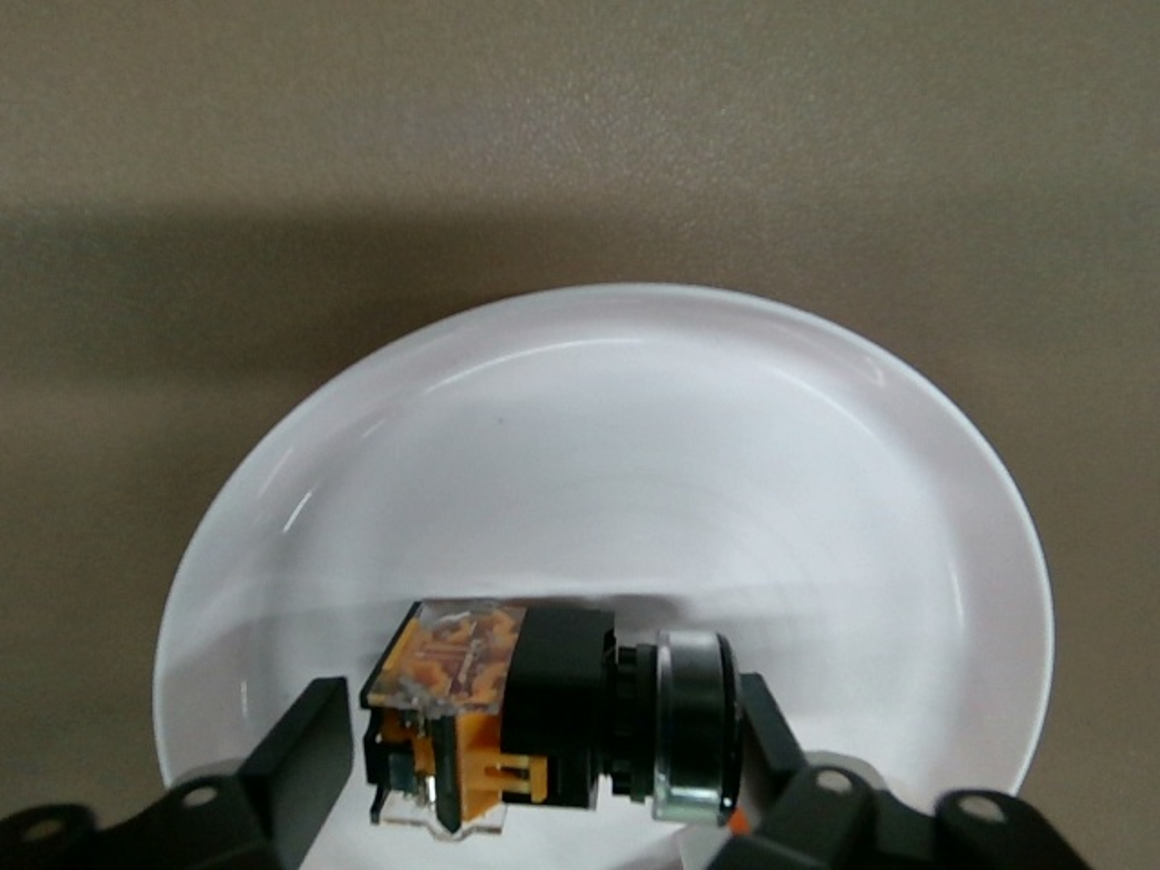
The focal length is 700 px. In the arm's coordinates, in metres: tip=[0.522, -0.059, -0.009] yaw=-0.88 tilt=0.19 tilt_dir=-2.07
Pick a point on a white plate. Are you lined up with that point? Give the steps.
White plate: at (599, 454)
Going straight down, the gripper lands at: (537, 693)
Gap right in the picture: about 0.014 m
Gap up in the picture: about 0.061 m
Picture right, in the arm's axes = (cos(yaw), sin(yaw)) = (cos(-0.88), sin(-0.88)) = (0.637, -0.771)
Picture up, in the arm's axes = (-sin(yaw), cos(yaw)) = (0.771, 0.637)
Move = gap right * picture right + gap up * picture up = 0.014 * (0.637, -0.771) + 0.061 * (0.771, 0.637) = (0.056, 0.028) m
Target = tip + move = (0.522, -0.059) + (0.056, 0.028) = (0.578, -0.031) m
Length of the move = sqrt(0.056^2 + 0.028^2) = 0.063 m
Lined up (within 0.02 m)? 0.063 >= 0.02, so no
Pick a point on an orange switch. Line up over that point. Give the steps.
Orange switch: at (544, 716)
Going straight down, the gripper lands at: (537, 693)
Gap right in the picture: about 0.001 m
Gap up in the picture: about 0.024 m (as if seen from straight overhead; perspective puts the point's pixel below the landing spot)
Picture right, in the arm's axes = (cos(yaw), sin(yaw)) = (cos(-0.88), sin(-0.88)) = (0.637, -0.771)
Picture up, in the arm's axes = (-sin(yaw), cos(yaw)) = (0.771, 0.637)
Move = gap right * picture right + gap up * picture up = 0.001 * (0.637, -0.771) + 0.024 * (0.771, 0.637) = (0.019, 0.015) m
Target = tip + move = (0.522, -0.059) + (0.019, 0.015) = (0.541, -0.044) m
Length of the move = sqrt(0.019^2 + 0.015^2) = 0.024 m
Already lined up (within 0.02 m)? 0.024 >= 0.02, so no
